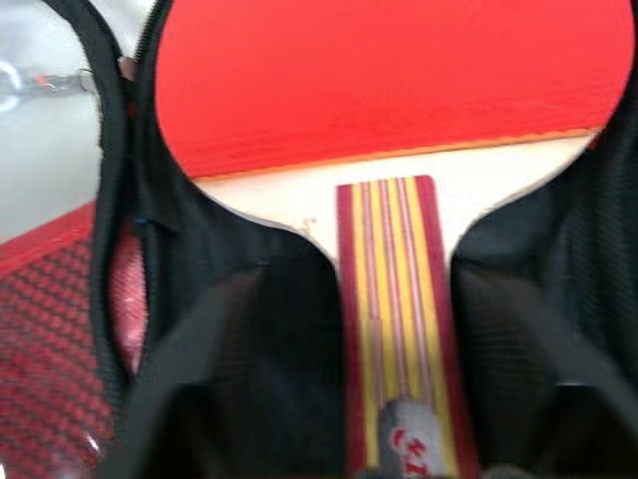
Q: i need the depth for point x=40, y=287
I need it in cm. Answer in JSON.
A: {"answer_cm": 12.3}
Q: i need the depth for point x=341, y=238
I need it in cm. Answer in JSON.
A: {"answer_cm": 9.9}
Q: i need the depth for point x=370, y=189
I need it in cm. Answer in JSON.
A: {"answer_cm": 10.3}
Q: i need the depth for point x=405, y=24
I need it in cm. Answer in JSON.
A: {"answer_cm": 11.7}
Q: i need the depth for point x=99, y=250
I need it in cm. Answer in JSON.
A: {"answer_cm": 11.8}
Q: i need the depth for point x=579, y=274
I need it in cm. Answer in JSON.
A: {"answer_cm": 9.6}
